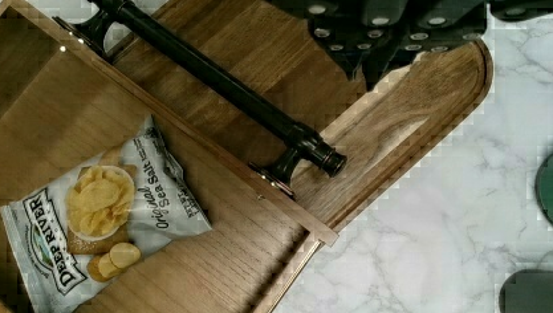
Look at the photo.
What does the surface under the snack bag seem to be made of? Wood, with a visible grain
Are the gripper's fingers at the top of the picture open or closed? The gripper looks closed, with its dark fingertips close together.
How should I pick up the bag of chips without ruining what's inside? Pinch it gently by an edge or corner of the bag so the chips don't get crushed.
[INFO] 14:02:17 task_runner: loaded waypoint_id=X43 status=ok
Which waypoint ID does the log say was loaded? The log says waypoint X43 was loaded.
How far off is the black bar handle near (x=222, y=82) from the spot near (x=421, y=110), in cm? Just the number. 21.3
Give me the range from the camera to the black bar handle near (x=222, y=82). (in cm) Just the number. 37.8
